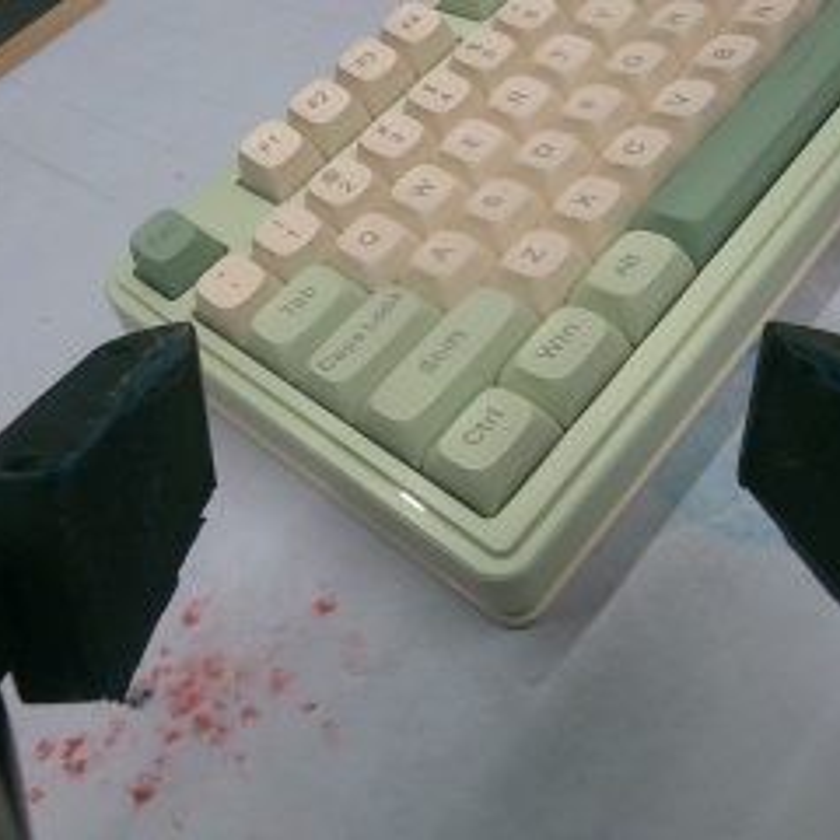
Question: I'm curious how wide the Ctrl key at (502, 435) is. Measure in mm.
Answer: 21 millimeters

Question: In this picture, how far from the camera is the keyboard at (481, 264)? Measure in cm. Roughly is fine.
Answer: 17 centimeters

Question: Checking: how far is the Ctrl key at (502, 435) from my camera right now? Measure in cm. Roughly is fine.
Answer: 14 centimeters

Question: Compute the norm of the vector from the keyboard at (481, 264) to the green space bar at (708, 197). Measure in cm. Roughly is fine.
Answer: 5 centimeters

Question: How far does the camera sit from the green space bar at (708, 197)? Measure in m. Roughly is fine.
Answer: 0.16 meters

